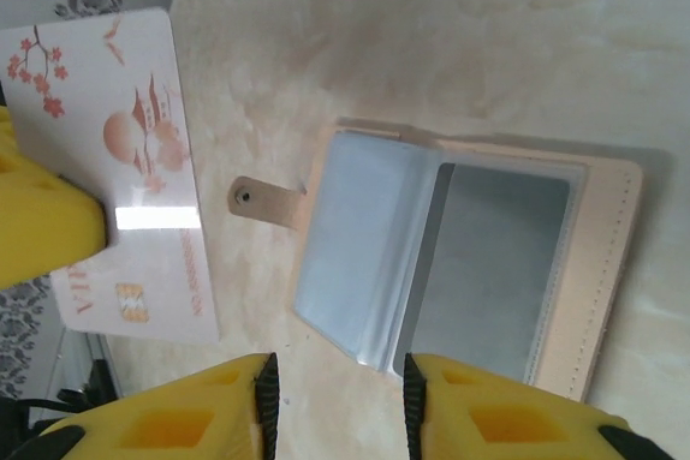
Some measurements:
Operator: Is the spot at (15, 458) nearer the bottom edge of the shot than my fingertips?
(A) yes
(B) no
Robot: (A) yes
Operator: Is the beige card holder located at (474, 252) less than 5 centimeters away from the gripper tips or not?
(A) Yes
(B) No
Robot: (B) No
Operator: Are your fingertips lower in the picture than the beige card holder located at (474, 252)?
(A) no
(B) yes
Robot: (B) yes
